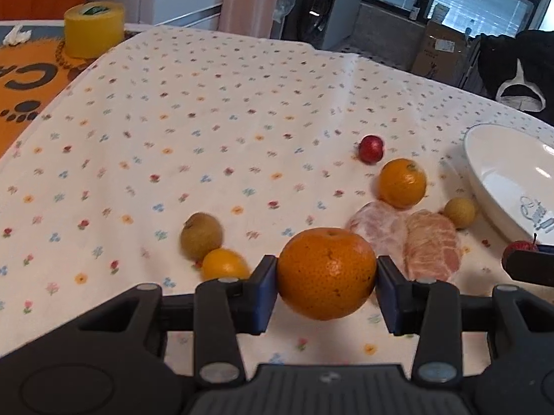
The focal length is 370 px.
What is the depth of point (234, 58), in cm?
43.1
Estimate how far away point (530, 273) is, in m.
0.185
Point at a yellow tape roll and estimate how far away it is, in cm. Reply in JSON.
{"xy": [94, 29], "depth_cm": 34.1}
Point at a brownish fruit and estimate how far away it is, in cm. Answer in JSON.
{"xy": [201, 236], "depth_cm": 19.7}
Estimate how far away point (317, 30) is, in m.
2.000
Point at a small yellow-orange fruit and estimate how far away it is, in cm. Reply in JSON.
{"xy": [225, 265], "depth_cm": 18.8}
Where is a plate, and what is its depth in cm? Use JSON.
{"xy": [532, 187], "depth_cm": 36.6}
